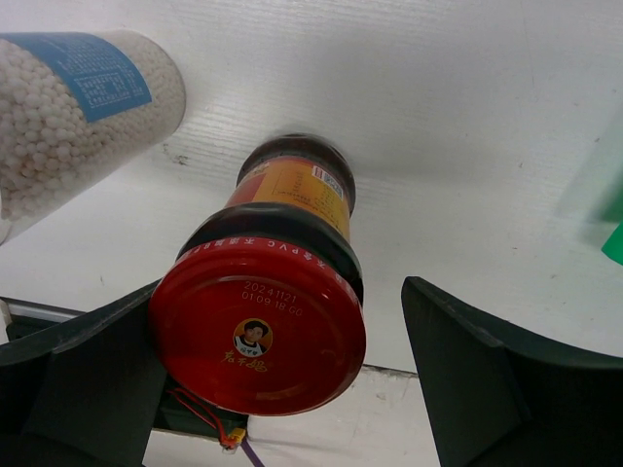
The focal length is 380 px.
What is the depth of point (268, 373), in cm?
11.5
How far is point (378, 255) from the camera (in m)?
0.25
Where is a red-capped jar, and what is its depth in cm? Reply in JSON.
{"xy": [256, 320], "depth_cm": 10.6}
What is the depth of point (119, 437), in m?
0.10
